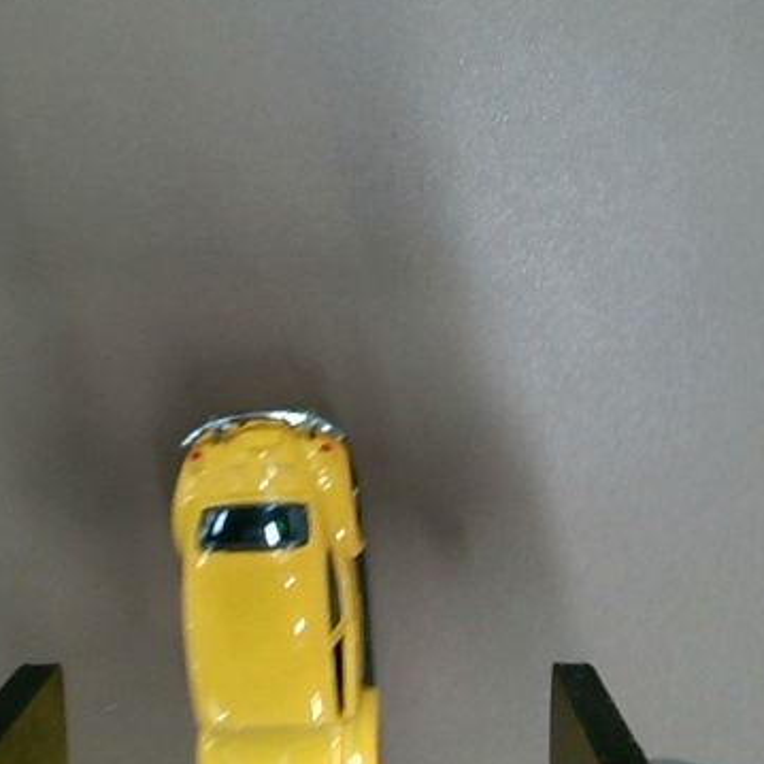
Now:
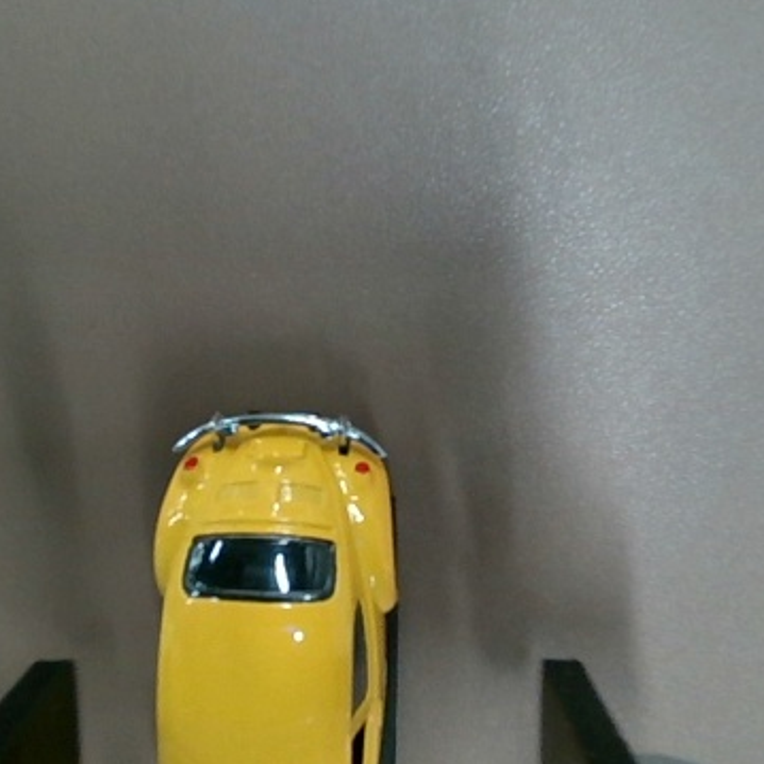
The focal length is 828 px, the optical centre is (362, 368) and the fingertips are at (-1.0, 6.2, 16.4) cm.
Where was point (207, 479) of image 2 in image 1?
[209, 467]
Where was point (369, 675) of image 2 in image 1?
[342, 603]
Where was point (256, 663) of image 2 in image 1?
[255, 602]
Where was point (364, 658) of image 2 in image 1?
[338, 591]
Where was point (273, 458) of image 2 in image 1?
[258, 446]
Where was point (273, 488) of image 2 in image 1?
[259, 468]
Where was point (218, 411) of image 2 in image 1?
[214, 413]
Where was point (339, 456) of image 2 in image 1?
[308, 441]
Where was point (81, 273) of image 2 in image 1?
[99, 292]
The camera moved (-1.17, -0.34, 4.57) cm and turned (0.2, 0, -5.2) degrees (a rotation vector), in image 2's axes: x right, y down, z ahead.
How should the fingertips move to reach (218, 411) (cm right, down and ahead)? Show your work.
In image 1: (214, 413)
Lens distortion: small, but the point shifts too little to triangulate reliably
Depth ~ 16.8 cm
Right of the camera = (x - centre x) * depth / focal length = (218 - 362) * 16.8 / 828 = -2.9 cm
Down from the camera = (y - centre y) * depth / focal length = (411 - 368) * 16.8 / 828 = 0.9 cm
Offset = (right, down, depth) - fingertips = (-2.9, 0.9, 16.8) - (-1.0, 6.2, 16.4) = (-1.9, -5.3, 0.4) cm
Between the fingers? no
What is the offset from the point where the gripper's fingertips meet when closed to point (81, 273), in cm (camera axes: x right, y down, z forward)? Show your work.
In image 1: (99, 292)
Lens distortion: small, but the point shifts too little to triangulate reliably
Depth ~ 16.6 cm
Right of the camera = (x - centre x) * depth / focal length = (81 - 362) * 16.6 / 828 = -5.6 cm
Down from the camera = (y - centre y) * depth / focal length = (273 - 368) * 16.6 / 828 = -1.9 cm
Offset = (right, down, depth) - fingertips = (-5.6, -1.9, 16.6) - (-1.0, 6.2, 16.4) = (-4.6, -8.1, 0.2) cm
Between the fingers? no
